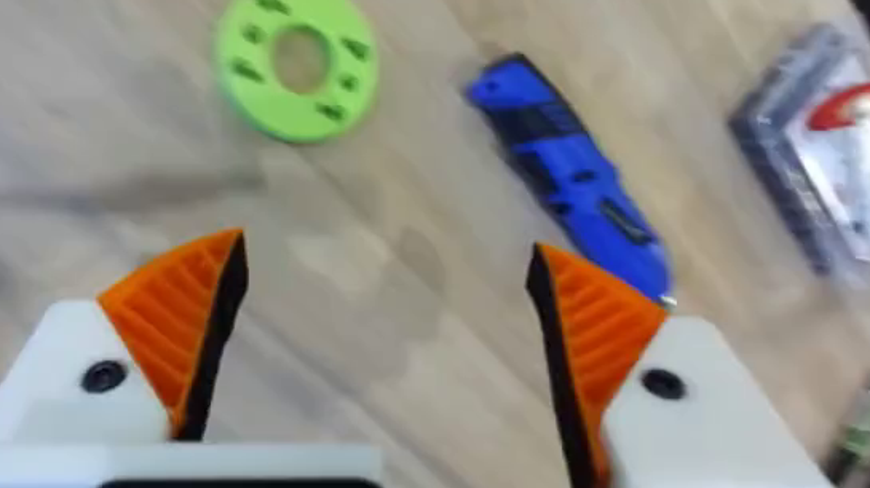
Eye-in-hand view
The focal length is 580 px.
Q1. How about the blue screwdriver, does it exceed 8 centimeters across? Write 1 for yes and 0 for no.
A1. 0

